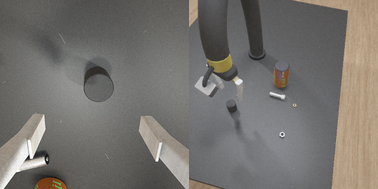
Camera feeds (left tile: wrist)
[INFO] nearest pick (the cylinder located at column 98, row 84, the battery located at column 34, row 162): the cylinder
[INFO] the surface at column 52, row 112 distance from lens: 26.1 cm
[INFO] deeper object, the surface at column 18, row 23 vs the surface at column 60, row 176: the surface at column 60, row 176
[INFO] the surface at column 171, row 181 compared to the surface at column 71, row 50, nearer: the surface at column 71, row 50
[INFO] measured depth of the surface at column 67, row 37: 21.8 cm
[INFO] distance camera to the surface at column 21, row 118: 26.2 cm
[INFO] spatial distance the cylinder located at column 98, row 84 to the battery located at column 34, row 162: 19.3 cm
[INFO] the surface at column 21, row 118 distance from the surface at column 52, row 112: 5.6 cm
